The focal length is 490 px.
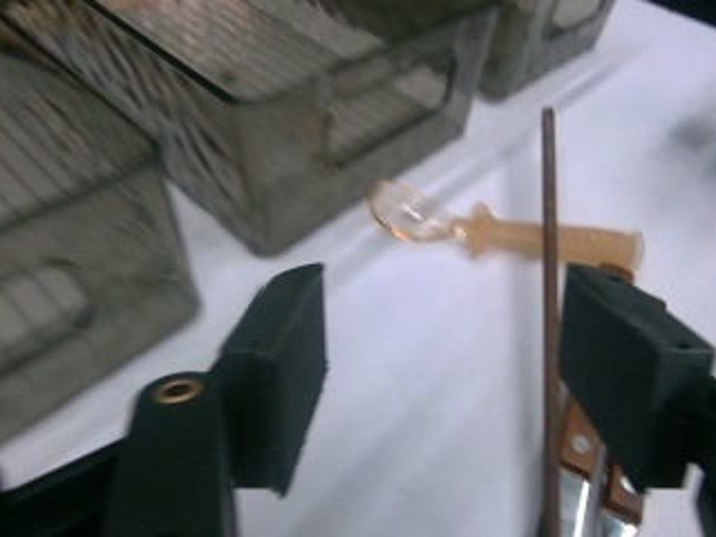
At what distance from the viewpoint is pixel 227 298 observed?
0.202 metres

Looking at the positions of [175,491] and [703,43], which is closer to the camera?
[175,491]

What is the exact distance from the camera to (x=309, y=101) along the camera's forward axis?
0.170m

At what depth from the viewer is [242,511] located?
0.502 feet

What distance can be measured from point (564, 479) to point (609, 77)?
0.306m

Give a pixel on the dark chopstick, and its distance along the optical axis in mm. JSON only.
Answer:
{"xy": [549, 291], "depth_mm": 201}

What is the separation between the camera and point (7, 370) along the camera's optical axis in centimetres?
14.3

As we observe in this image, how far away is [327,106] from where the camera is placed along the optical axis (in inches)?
7.02

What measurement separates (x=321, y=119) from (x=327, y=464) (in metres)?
0.121

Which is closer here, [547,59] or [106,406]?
[106,406]

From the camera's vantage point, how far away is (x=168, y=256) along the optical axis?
16.3cm

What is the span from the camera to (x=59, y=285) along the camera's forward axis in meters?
0.139

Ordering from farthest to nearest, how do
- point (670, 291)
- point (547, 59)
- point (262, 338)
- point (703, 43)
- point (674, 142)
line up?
point (703, 43), point (547, 59), point (674, 142), point (670, 291), point (262, 338)

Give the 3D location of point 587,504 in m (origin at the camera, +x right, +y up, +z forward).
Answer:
(0.076, -0.078, 0.154)

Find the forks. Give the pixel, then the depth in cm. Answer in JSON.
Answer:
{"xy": [578, 462], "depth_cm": 15.7}

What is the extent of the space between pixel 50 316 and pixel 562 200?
0.231 meters

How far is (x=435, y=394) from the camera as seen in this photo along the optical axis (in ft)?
0.590

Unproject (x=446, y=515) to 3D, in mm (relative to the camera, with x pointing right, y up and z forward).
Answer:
(29, -80, 154)

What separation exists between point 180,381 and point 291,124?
12.2 cm
